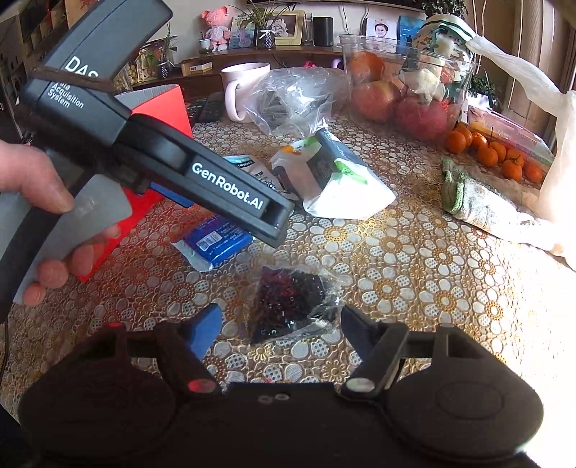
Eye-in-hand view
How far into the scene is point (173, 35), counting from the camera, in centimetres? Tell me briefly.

The camera is separated from point (173, 35) by 156.5cm.

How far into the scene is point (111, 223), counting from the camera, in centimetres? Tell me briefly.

The camera is separated from point (111, 223) by 12.2cm.

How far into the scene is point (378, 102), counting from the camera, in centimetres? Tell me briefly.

The camera is separated from point (378, 102) by 35.5cm.

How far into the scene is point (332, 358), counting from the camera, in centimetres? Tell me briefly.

The camera is separated from point (332, 358) by 15.6cm.

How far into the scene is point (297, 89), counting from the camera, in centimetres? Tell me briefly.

The camera is separated from point (297, 89) by 32.4cm.

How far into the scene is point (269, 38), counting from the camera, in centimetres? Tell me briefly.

The camera is separated from point (269, 38) by 128.2cm.

